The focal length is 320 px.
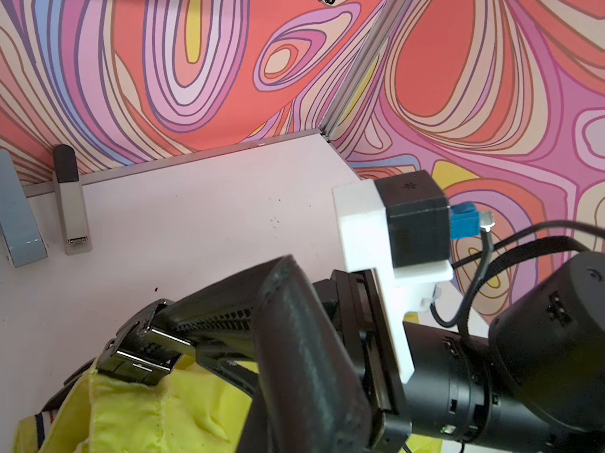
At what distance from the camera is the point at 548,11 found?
21.63 inches

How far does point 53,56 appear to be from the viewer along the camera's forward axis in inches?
14.67

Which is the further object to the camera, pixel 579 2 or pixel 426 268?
pixel 579 2

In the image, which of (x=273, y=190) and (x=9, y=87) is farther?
(x=273, y=190)

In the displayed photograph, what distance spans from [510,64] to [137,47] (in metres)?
0.657

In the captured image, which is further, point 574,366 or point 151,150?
point 151,150

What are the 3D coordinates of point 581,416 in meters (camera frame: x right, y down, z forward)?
(0.128, 0.081, 0.161)

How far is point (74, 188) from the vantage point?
1.424ft

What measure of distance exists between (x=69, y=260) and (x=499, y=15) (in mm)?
824

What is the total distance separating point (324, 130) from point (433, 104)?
0.306 meters

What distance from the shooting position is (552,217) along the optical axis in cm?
64.0

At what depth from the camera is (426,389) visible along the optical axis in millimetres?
175

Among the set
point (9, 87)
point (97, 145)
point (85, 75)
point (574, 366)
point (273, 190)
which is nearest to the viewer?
point (574, 366)

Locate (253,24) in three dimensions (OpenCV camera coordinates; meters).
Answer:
(-0.088, -0.336, 0.536)

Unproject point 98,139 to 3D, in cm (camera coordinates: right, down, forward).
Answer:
(-33.7, -13.6, 49.4)

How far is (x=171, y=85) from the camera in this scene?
518 mm

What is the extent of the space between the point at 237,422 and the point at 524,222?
66.0 centimetres

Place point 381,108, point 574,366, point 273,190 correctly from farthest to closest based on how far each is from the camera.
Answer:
1. point 381,108
2. point 273,190
3. point 574,366

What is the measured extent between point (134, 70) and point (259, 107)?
0.950 feet

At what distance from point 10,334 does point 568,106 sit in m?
0.887

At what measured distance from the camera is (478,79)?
0.649 meters

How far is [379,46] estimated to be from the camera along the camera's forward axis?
0.762 metres

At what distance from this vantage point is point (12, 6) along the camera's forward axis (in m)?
0.313
